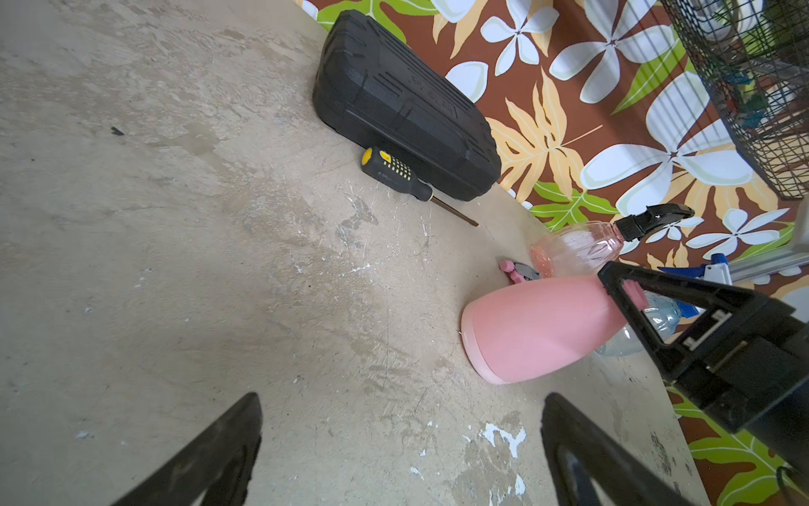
The side offset from the fingertips to the opaque pink cone-shaped bottle at (535,325) works out to 11cm right.
Projected onto the approach axis, the distance from the fingertips to the opaque pink cone-shaped bottle at (535,325) comes to 12cm.
Lining up the fingers on the black case at (383,99) means moving them 2cm left and 9cm up.
The along-axis distance from the fingertips to the black case at (383,99) works out to 25cm.
